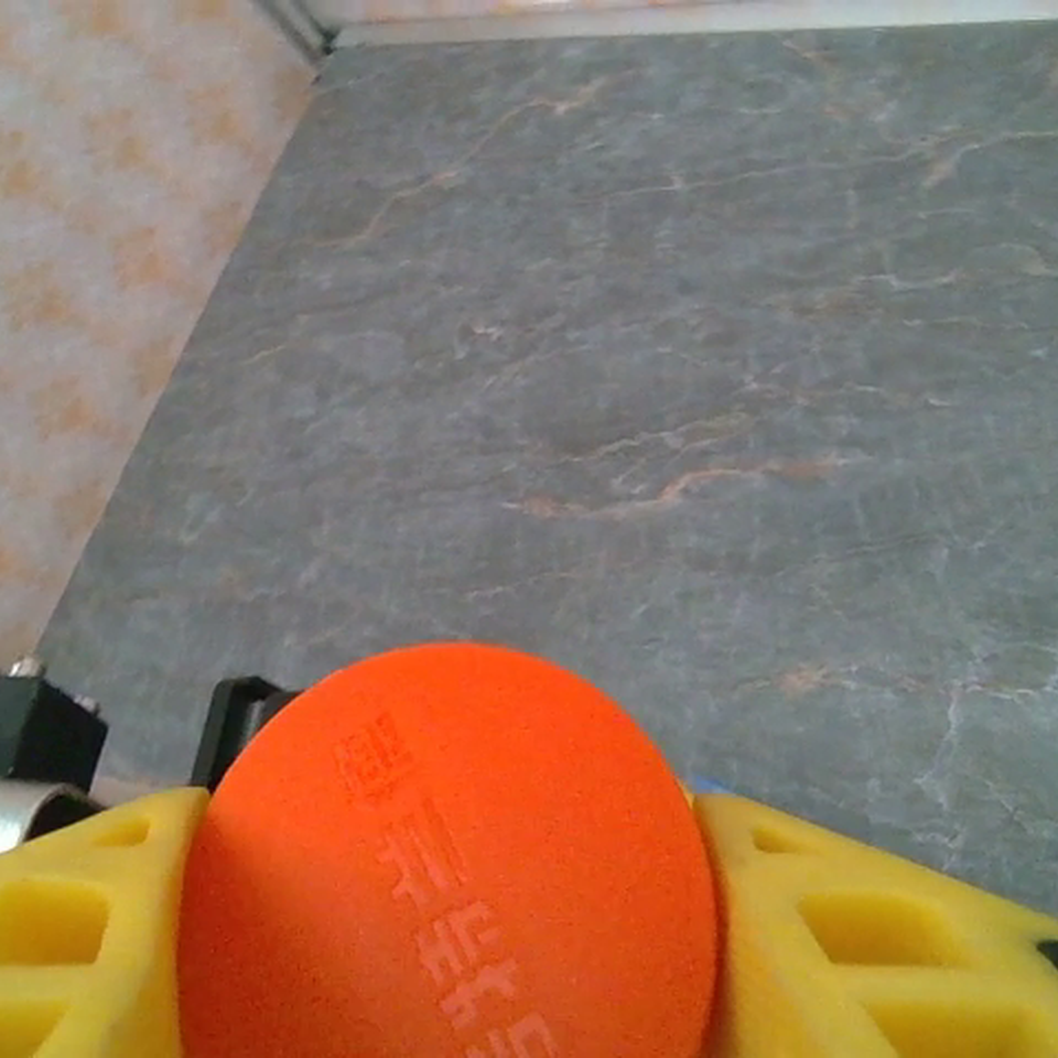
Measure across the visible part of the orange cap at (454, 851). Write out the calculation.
Physical size ~ 4.5 cm
Opposite edges: (192, 851), (704, 851)
Size in pixels = 704 - 192 = 512 px
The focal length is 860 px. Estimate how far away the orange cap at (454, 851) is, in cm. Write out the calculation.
Distance = focal length * physical size / size in pixels = 860 * 4.5 / 512 = 7.6 cm
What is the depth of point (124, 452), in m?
0.777
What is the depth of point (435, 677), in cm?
8.2
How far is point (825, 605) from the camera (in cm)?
38.7
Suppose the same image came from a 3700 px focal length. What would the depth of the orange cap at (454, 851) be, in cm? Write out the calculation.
Distance = focal length * physical size / size in pixels = 3700 * 4.5 / 512 = 32.5 cm
